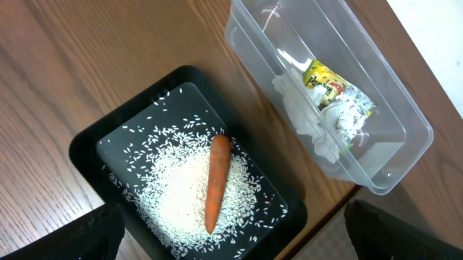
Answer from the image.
The horizontal offset in the image from the tool tip to the wrapper at <325, 80> is 14.0 centimetres right.
The Euclidean distance from the gripper fingertips to the carrot at <218, 181> is 21.9 centimetres.
The wrapper at <325, 80> lies ahead of the gripper tips, along the gripper axis, by 28.1 centimetres.
